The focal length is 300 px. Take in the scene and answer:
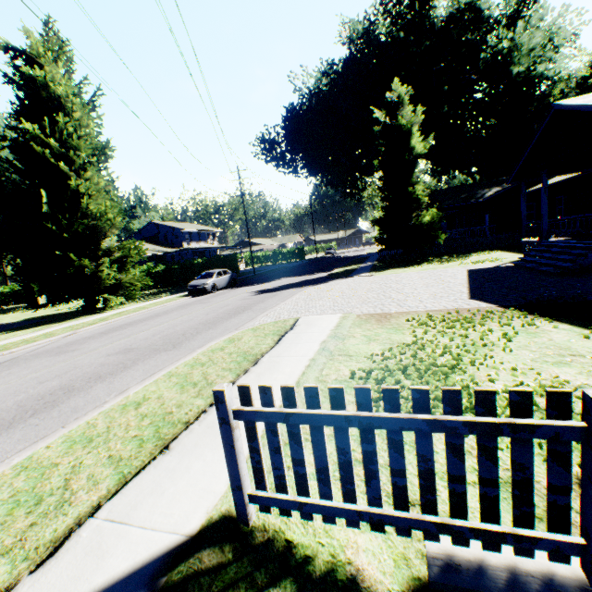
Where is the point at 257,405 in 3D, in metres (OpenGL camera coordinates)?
(-0.58, -1.67, -4.51)

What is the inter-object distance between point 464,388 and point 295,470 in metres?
3.10

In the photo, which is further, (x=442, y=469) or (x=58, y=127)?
(x=58, y=127)

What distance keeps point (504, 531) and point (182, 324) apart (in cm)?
1163

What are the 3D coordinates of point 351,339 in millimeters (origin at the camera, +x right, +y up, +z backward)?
(1378, -1059, -7289)

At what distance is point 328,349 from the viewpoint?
21.8ft

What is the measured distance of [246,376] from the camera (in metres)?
5.68

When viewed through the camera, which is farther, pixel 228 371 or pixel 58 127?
pixel 58 127

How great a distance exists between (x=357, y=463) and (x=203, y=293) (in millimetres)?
20724

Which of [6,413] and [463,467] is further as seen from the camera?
[6,413]

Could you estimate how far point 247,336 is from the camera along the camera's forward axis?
8.47 meters

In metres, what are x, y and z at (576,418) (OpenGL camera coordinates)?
(3.61, -1.58, -3.81)

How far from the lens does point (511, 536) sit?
1.99 m

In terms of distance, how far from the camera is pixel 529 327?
6430 mm

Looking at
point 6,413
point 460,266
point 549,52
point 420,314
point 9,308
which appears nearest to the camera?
point 6,413

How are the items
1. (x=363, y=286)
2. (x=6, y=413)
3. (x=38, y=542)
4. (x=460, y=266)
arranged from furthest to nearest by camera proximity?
(x=460, y=266), (x=363, y=286), (x=6, y=413), (x=38, y=542)

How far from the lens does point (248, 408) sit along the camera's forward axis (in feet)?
8.09

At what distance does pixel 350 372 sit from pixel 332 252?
62048 millimetres

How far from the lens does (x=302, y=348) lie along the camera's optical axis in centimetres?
682

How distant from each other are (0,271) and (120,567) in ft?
338

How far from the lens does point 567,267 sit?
36.6ft

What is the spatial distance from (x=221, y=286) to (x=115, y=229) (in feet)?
27.4

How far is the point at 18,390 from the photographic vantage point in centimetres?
690
